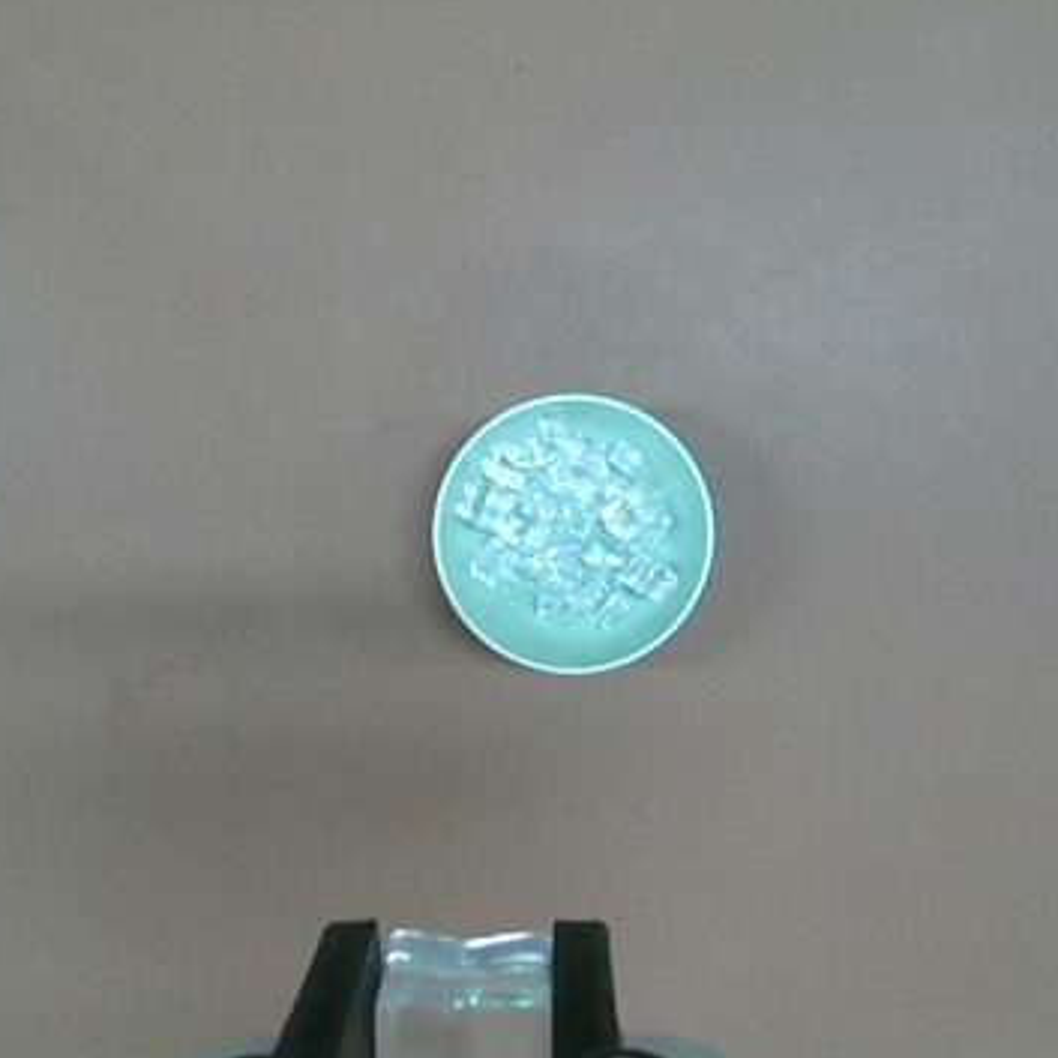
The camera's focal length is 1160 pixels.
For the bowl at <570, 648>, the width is 0.136 m.
